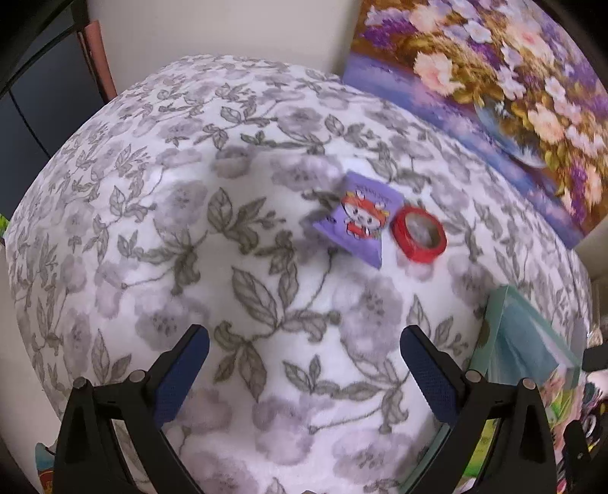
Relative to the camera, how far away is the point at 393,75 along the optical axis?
0.894 ft

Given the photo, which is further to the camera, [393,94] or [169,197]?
[393,94]

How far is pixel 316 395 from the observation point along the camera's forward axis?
155 millimetres

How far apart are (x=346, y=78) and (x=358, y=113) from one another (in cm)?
11.4

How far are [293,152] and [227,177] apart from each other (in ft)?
0.26

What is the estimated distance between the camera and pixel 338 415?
0.15 metres

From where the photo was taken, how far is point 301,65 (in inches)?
14.07

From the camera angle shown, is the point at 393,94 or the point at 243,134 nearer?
the point at 243,134

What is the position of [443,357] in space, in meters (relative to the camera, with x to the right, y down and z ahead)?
(0.056, 0.038, 0.076)

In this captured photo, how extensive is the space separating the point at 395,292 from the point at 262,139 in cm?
22.5

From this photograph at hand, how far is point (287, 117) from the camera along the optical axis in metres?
0.27

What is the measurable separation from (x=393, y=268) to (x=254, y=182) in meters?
0.16

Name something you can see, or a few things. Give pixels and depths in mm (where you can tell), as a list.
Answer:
- teal tray [490, 342]: 150 mm
- flower painting [494, 87]
- purple packet [357, 220]: 176 mm
- tape [418, 235]: 213 mm
- floral blanket [235, 243]: 196 mm

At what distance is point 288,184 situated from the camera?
22.3cm

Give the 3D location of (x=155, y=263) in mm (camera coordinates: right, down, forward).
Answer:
(-135, 2, 183)

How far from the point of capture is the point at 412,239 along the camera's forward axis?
19.5cm

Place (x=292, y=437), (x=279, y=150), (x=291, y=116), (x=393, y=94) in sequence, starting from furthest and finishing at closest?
(x=393, y=94), (x=291, y=116), (x=279, y=150), (x=292, y=437)

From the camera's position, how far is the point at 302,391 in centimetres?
15.5
